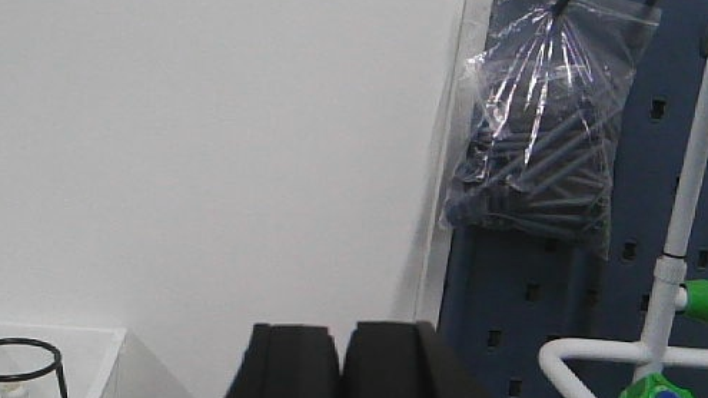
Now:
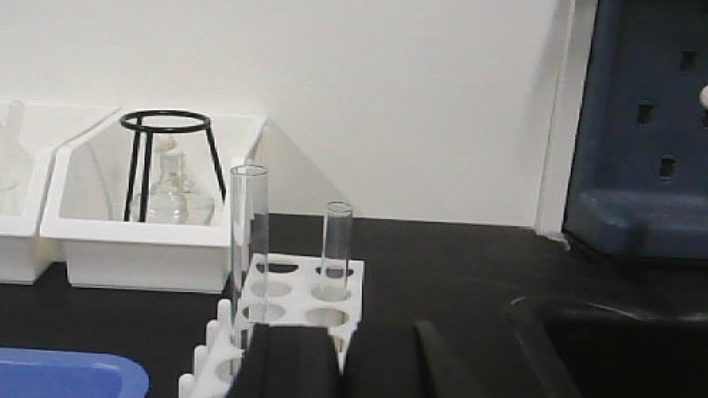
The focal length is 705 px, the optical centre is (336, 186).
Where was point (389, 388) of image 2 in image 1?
on the gripper
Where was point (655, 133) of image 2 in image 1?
[504, 357]
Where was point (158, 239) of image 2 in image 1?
out of view
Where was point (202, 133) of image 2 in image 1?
[51, 375]
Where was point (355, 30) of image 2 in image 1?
[223, 248]
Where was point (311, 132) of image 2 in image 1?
[172, 344]
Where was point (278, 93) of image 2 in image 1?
[140, 306]
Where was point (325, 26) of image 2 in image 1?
[193, 243]
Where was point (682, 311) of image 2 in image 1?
out of view
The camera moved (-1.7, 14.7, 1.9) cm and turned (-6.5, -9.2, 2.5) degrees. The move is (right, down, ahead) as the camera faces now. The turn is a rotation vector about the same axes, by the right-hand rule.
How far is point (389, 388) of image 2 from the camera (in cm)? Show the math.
Match in image 1: it moves with the camera, so can't triangulate
Estimated depth ~ 9.6 cm
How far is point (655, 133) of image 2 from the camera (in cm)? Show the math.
Match in image 1: (504, 357)
Lens distortion: small
Without the rotation = (504, 357) rotated by (6.5, 9.2, -2.5) degrees = (631, 271)
Parallax in y = 271 - 133 = 138 px
Pixels from centre = 271 - 186 = 85 px
Depth = (focal length * move down - pixels from centre * move ahead) / parallax = (705 * 14.7 - 85 * 1.9) / 138 = (10363.5 - 161.5) / 138 = 10202 / 138 = 73.9 cm
